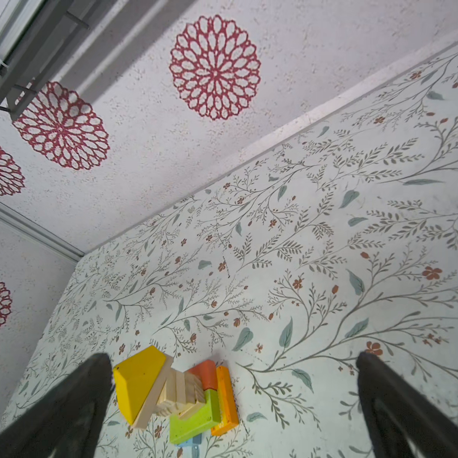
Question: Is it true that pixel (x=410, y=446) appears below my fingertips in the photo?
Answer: yes

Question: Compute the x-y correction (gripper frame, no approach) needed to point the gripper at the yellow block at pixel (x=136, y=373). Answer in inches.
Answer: 3.4 inches left; 5.1 inches down

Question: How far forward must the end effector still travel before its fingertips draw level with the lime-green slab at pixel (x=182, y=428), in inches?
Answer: 3.7 inches

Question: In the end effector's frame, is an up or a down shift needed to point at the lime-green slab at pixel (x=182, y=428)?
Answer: down

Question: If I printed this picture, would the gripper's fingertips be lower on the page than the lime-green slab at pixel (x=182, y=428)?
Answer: no

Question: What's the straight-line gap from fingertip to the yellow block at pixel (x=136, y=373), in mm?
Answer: 179 millimetres

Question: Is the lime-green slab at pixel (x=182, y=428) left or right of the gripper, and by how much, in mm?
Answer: 55 millimetres left

